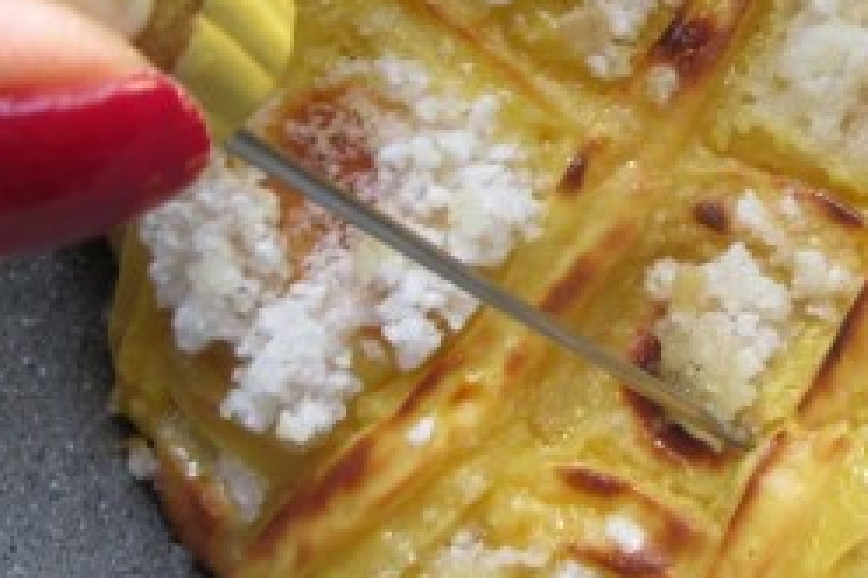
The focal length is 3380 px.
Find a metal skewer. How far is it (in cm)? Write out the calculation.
Location: (484, 285)
Endpoints: (232, 138), (750, 446)
Apparent size = √((750 - 232)² + (446 - 138)²) = 603 px
Real size ≈ 6.1 cm
Distance = focal length · real size / apparent size = 3380 · 6.1 / 603 = 34.2 cm
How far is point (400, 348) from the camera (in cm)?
37.0
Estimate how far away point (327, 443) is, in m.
0.374
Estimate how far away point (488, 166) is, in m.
0.372
